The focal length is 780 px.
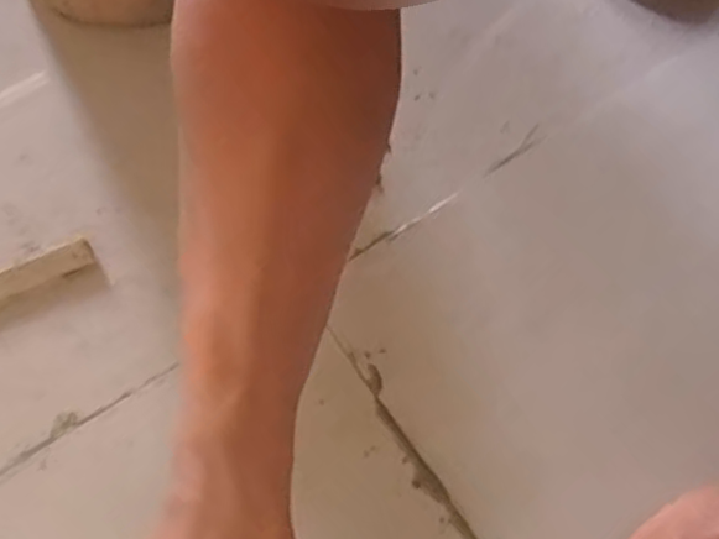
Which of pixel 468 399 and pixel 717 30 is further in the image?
pixel 717 30

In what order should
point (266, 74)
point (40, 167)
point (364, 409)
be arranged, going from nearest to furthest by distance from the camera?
point (266, 74) < point (364, 409) < point (40, 167)

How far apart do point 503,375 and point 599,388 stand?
5.4cm

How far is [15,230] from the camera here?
0.476 metres

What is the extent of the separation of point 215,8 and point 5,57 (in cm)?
34.2

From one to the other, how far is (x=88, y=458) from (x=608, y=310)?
303 millimetres

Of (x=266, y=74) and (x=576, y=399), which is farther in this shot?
(x=576, y=399)

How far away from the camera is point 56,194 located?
48.6 centimetres

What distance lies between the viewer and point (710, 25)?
52.0 cm

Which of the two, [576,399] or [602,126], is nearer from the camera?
[576,399]

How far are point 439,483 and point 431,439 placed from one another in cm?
2.5

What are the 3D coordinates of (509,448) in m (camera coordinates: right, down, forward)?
(0.082, 0.098, 0.421)

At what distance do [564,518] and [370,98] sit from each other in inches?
9.76

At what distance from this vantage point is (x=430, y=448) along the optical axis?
419 mm

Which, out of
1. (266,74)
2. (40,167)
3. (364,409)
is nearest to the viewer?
(266,74)

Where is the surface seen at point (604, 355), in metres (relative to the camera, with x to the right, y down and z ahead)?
(0.138, 0.049, 0.441)

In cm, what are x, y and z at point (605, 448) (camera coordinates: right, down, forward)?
(13.3, 9.7, 41.8)

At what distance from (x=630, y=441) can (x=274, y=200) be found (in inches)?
10.44

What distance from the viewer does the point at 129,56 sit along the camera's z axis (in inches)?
21.34

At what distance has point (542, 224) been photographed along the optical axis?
0.475 m

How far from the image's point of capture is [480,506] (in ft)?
1.333

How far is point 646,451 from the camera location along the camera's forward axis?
1.363 feet

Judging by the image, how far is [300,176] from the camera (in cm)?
26.3
